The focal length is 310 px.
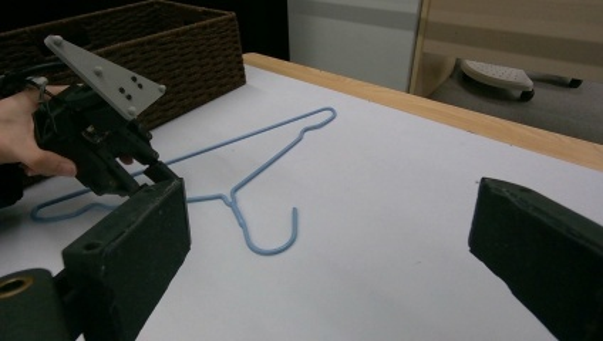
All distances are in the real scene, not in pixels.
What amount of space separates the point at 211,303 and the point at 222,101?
0.354m

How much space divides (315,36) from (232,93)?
48.01 inches

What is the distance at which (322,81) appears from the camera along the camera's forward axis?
0.580 meters

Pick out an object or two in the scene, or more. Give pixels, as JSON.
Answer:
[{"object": "hanger", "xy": [259, 169]}]

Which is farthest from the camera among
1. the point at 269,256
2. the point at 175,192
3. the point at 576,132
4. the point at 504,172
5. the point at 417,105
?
the point at 576,132

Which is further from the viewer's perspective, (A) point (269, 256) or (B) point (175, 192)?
(A) point (269, 256)

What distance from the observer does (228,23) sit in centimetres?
48.6

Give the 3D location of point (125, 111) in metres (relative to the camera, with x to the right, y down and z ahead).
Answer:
(-0.135, -0.046, 0.237)

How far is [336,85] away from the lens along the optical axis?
56.2cm

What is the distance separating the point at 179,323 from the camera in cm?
23.2

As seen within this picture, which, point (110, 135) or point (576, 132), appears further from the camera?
point (576, 132)

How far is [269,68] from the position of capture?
0.648m

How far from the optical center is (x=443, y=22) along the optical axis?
1300 millimetres

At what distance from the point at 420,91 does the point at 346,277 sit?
1.520 m

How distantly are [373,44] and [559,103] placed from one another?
98.5 cm

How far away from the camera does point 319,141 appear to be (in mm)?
405

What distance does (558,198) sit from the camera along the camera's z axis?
303 millimetres

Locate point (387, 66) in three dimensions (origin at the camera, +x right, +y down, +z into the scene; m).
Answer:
(0.425, -0.513, 1.498)
